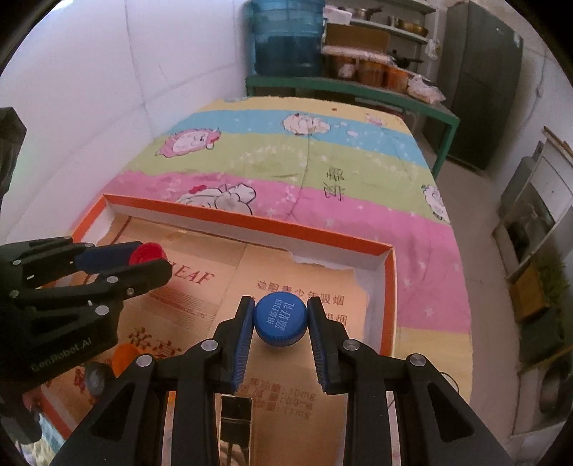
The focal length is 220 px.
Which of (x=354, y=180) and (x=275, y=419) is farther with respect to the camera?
(x=354, y=180)

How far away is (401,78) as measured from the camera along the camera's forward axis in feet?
1.803

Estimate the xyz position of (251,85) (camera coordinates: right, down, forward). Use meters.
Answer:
(-0.117, -0.598, 0.664)

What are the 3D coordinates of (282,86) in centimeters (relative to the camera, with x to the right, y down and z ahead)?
(0.0, -57.0, 64.6)

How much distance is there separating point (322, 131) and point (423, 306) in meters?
0.302

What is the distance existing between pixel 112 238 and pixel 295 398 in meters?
0.235

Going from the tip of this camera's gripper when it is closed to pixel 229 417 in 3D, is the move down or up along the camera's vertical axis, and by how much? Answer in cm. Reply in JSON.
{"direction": "down", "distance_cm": 5.7}

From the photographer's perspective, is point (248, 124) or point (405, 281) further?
point (248, 124)

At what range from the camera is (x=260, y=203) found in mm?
216

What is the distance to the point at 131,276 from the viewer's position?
10.6 cm

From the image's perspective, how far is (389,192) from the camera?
233mm

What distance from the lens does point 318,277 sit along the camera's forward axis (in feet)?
0.533

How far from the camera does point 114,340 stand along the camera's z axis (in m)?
0.067

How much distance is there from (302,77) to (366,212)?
0.701 m

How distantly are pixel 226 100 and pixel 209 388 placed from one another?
61.1 cm

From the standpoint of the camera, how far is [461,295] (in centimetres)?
15.2

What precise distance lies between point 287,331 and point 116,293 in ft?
0.297

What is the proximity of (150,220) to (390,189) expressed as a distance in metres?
0.272

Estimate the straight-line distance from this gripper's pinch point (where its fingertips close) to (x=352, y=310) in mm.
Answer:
52

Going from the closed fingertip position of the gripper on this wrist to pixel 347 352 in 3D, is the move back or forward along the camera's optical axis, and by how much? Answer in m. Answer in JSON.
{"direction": "back", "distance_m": 0.056}

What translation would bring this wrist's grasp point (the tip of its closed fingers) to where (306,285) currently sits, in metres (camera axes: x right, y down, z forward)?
(0.016, -0.007, 0.030)

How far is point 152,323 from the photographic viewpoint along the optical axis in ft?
0.451

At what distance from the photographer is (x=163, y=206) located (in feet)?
0.588

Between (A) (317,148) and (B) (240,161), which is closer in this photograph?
(B) (240,161)

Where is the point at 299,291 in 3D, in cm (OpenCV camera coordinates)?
(1.2, 3.3, 15.6)

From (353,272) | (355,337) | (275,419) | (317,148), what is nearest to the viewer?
(275,419)

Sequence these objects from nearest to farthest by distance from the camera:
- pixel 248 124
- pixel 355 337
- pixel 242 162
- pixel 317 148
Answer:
pixel 355 337 < pixel 242 162 < pixel 317 148 < pixel 248 124
